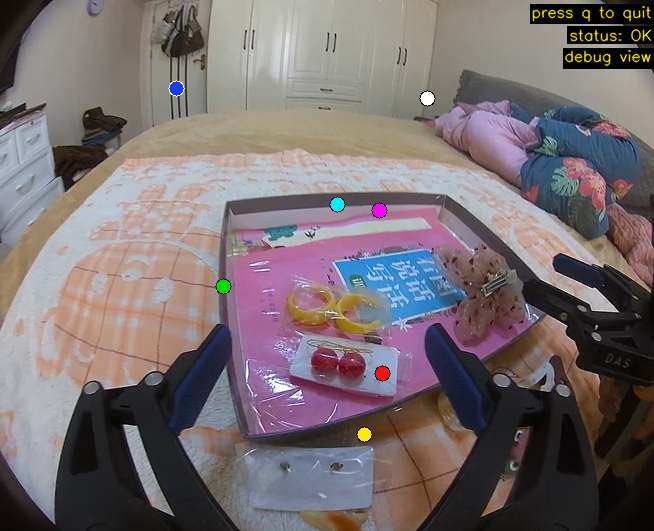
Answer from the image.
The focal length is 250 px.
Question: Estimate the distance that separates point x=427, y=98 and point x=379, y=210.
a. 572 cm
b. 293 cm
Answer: b

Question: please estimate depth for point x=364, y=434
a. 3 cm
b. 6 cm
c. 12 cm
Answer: c

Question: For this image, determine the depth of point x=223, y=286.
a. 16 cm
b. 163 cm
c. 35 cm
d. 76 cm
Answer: a

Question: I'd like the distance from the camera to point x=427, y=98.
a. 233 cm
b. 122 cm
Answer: a

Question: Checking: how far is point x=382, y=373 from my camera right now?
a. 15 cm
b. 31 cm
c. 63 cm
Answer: a

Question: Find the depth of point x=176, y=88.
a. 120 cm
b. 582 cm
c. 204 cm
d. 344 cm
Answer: c

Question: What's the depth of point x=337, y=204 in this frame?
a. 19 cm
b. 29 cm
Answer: b

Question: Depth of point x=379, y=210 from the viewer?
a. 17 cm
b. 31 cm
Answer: b

